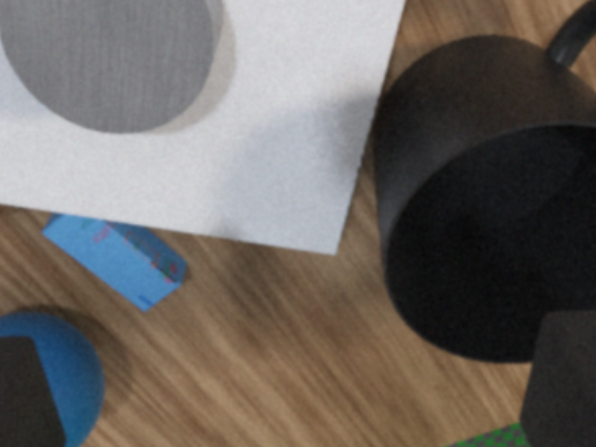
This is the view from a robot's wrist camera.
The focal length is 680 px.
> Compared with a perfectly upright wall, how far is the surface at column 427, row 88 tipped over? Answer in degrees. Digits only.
3
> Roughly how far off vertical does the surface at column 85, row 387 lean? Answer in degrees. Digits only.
12
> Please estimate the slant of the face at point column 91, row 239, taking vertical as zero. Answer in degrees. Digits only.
90
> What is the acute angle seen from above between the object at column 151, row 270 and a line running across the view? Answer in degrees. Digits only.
49
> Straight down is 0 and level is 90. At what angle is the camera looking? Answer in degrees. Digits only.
34
